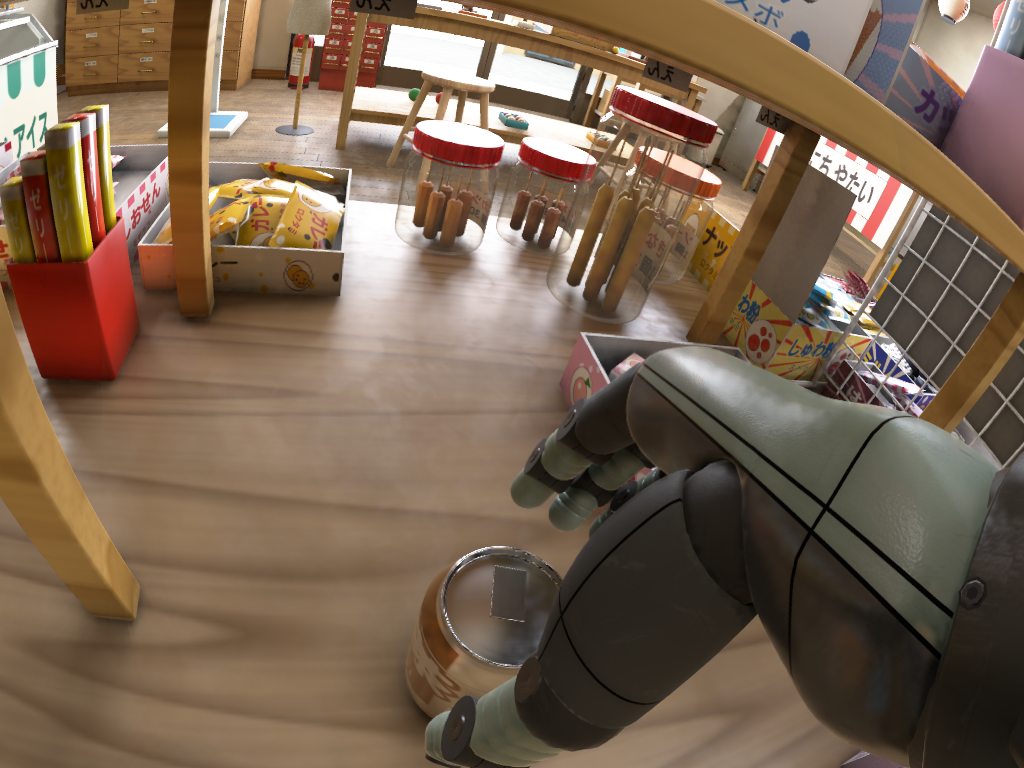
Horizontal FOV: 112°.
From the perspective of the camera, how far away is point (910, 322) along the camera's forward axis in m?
0.50

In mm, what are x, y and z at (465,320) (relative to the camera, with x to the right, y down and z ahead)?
(-47, -64, 522)

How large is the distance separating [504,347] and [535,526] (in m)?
0.20

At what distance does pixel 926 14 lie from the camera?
3419 millimetres

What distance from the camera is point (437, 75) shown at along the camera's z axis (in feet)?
5.62

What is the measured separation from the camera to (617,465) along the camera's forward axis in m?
0.22

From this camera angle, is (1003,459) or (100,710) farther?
(1003,459)

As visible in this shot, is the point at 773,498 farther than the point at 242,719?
No

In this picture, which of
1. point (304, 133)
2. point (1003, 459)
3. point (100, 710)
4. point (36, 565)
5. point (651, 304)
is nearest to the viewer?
point (100, 710)

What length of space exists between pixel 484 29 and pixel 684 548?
2.40 meters

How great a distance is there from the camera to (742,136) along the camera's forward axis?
4080 mm

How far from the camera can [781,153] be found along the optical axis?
45.8 centimetres

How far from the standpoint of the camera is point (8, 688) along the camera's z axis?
15.4cm

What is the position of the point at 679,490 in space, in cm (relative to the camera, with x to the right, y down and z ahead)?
(3.1, 2.0, 9.1)

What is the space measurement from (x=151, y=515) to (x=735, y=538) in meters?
0.33

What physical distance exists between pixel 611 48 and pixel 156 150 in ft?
7.12

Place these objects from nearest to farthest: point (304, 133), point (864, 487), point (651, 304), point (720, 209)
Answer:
1. point (864, 487)
2. point (651, 304)
3. point (304, 133)
4. point (720, 209)

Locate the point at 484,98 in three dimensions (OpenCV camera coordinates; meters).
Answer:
(-0.106, -1.104, 1.814)

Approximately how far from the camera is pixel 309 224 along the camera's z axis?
0.48 metres

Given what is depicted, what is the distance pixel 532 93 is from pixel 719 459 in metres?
4.36

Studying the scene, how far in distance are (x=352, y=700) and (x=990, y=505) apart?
281 millimetres

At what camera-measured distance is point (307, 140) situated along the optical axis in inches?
84.16

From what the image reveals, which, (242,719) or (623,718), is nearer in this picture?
(623,718)
